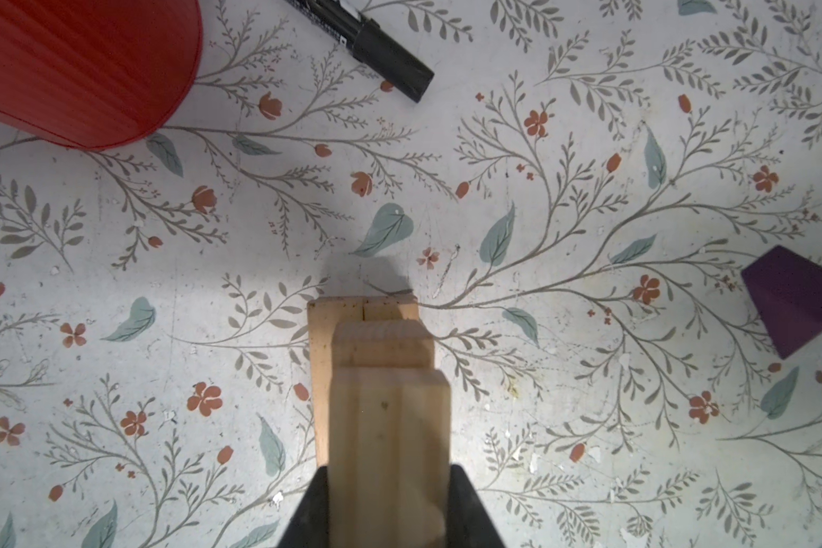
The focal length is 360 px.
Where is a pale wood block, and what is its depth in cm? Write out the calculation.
Pixel: (389, 436)
Endpoints: (329, 483), (447, 485)
Size in the image = sqrt((447 - 329)**2 + (485 - 483)**2) = 118 px
Physical size ~ 2.7 cm
Distance = focal length * physical size / size in the image = 360 * 2.7 / 118 = 8.2 cm
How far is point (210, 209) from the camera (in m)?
0.177
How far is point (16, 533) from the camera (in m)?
0.178
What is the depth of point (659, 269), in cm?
20.1
